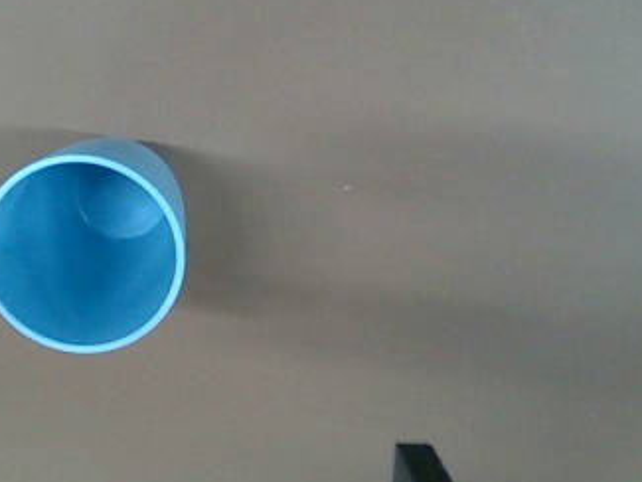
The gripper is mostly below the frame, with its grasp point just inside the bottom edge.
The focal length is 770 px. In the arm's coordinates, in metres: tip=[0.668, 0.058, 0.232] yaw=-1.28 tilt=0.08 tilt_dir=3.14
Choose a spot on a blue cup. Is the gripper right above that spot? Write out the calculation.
Blue cup: pixel (83, 234)
Spot straight below the gripper: (210, 213)
Error right in the image ≈ -0.064 m
Error up in the image ≈ -0.007 m
Image right, in the arm's axes = (cos(yaw), sin(yaw)) = (cos(-1.28), sin(-1.28)) = (0.287, -0.958)
Image up, in the arm's axes = (-sin(yaw), cos(yaw)) = (0.958, 0.287)
Move = error right × image right + error up × image up = -0.064 × (0.287, -0.958) + (-0.007) × (0.958, 0.287) = (-0.025, 0.059) m
Goal = tip + move = (0.668, 0.058) + (-0.025, 0.059) = (0.643, 0.117) m
Distance to move = √((-0.025)² + 0.059²) = 0.064 m
Lined up (within 0.02 m)? 0.064 ≥ 0.02, so no
